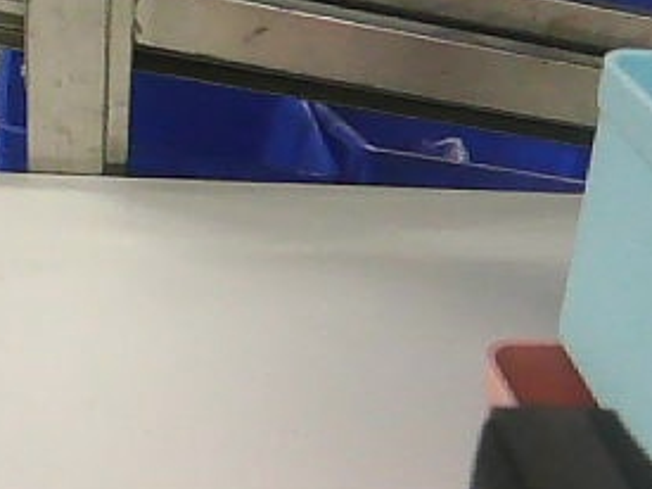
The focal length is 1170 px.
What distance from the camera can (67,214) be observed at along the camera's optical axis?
64.6 cm

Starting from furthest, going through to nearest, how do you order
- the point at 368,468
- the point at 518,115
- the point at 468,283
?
the point at 518,115 > the point at 468,283 > the point at 368,468

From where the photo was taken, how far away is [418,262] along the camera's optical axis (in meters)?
0.665

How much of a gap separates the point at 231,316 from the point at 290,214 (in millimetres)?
123

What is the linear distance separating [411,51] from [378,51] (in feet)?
0.071

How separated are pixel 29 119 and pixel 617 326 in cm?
40.5

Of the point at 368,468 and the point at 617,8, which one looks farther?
the point at 617,8

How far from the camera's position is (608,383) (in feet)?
1.256

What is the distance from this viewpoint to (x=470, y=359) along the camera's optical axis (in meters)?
0.589

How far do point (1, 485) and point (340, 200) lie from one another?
32.5 cm

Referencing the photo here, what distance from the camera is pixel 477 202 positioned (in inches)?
29.38

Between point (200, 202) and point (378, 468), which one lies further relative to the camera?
point (200, 202)

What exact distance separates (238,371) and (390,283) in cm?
12.7

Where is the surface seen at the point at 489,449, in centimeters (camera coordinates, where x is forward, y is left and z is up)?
(10.9, -1.5, -1.9)

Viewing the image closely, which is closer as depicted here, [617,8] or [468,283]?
[468,283]

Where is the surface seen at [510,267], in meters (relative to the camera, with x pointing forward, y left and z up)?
(0.678, -0.104, -0.012)

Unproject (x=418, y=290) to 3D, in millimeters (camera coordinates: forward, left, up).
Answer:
(638, -50, -25)

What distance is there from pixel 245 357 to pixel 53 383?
9.4cm

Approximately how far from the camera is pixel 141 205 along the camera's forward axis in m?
0.672

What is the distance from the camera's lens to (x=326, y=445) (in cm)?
50.8

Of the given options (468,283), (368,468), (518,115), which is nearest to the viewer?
(368,468)

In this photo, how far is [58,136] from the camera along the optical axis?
0.673m

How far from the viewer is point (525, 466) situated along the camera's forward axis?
0.102 m
